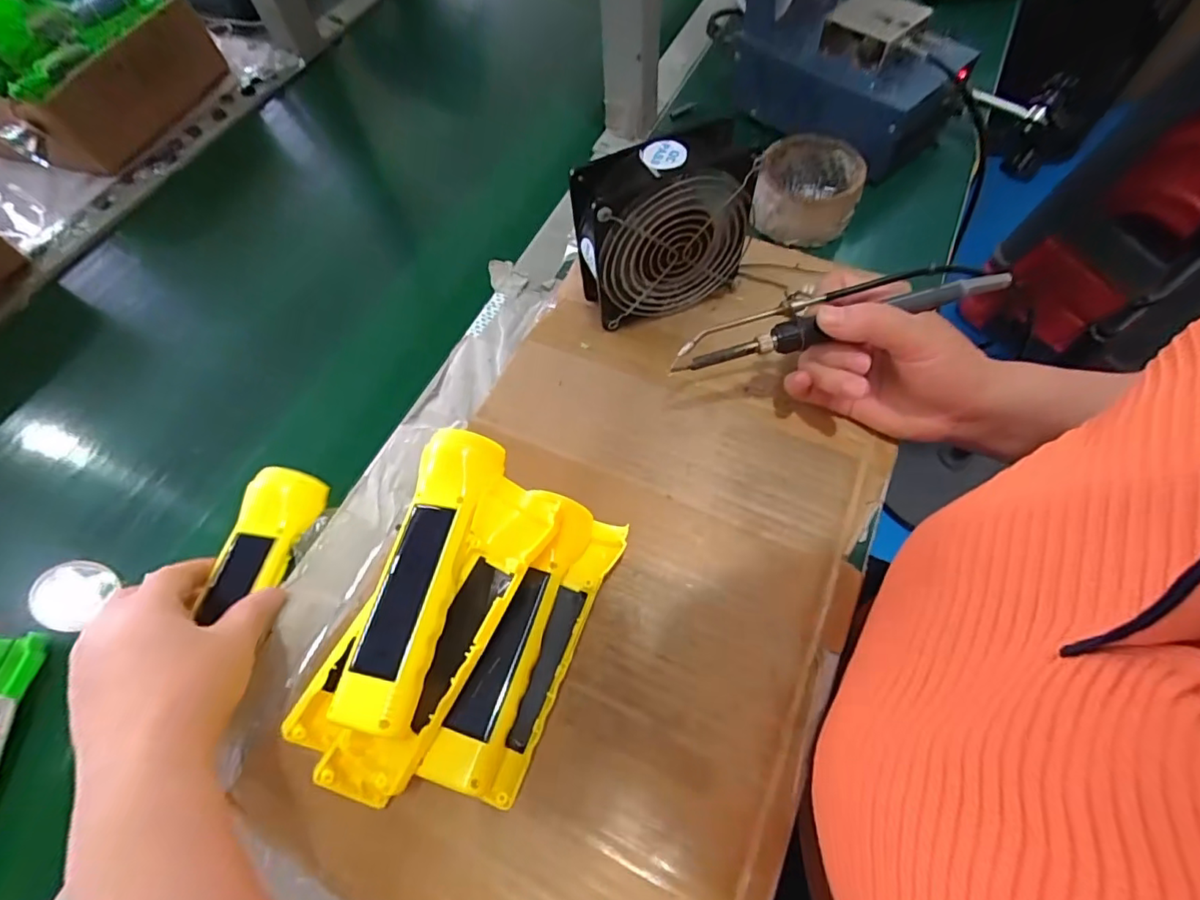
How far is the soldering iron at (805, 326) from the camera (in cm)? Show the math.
Edges: (672, 366), (1006, 272)
True span parallel to the image plane ≈ 22.1 cm
Span in the image = √((1006 − 672)² + (366 − 272)²) = 347 px
Focal length ≈ 550 px
Depth = focal length × true span / span in the image = 550 × 22.1 / 347 = 35.0 cm
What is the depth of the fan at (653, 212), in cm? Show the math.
Edges: (575, 240), (754, 186)
True span parallel to the image plane ≈ 13.6 cm
Span in the image = √((754 − 575)² + (240 − 186)²) = 187 px
Depth = focal length × true span / span in the image = 550 × 13.6 / 187 = 40.0 cm
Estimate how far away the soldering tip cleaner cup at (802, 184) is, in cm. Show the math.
Edges: (753, 190), (863, 189)
True span parallel to the image plane ≈ 9.5 cm
Span in the image = √((863 − 753)² + (190 − 189)²) = 110 px
Depth = focal length × true span / span in the image = 550 × 9.5 / 110 = 47.5 cm
